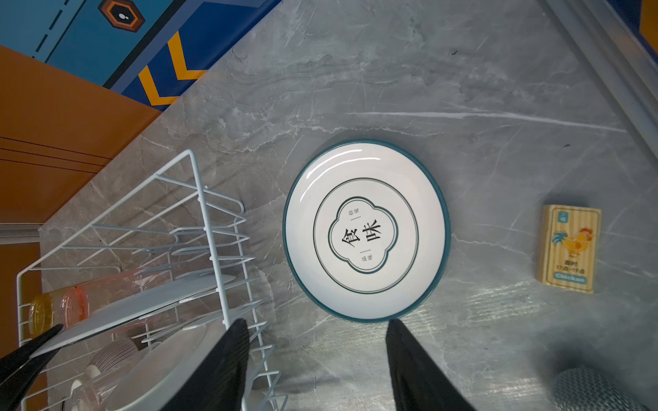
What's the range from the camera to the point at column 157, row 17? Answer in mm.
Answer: 326 millimeters
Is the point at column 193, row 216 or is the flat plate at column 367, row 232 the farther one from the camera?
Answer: the point at column 193, row 216
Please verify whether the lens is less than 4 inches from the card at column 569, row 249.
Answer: no
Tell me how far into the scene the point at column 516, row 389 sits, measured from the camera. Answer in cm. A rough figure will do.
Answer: 19 centimeters
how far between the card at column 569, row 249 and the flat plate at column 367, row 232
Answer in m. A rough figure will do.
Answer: 0.16 meters
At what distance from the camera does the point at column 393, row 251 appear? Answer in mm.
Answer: 236 millimeters
